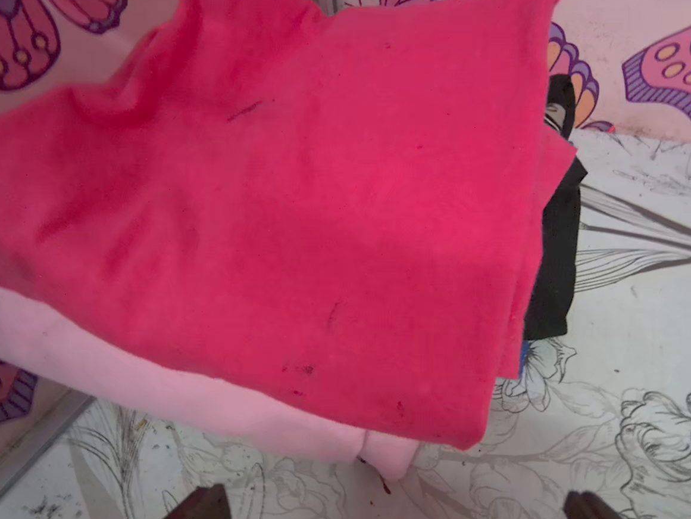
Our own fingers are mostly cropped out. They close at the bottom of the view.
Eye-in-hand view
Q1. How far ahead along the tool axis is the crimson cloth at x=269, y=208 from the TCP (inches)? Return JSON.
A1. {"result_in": 3.7}

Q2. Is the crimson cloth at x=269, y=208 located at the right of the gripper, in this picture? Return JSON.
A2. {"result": false}

